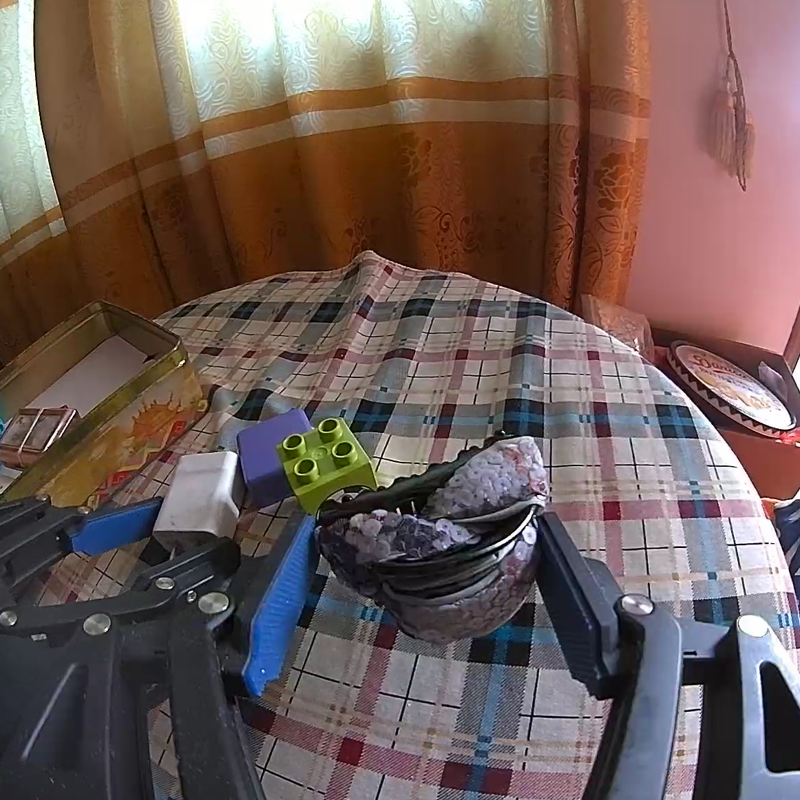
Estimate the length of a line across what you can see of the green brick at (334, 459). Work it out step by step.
Physical size: about 3.1 cm
Edges: (288, 480), (362, 448)
Apparent size = sqrt((362 - 288)^2 + (480 - 448)^2) = 81 px
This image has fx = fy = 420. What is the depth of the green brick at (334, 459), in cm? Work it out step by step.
Distance = focal length * physical size / apparent size = 420 * 3.1 / 81 = 16.1 cm
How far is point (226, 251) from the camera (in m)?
0.621
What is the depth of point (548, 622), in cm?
13.2
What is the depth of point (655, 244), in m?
0.608
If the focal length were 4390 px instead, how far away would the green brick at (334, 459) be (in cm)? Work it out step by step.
Distance = focal length * physical size / apparent size = 4390 * 3.1 / 81 = 168.0 cm
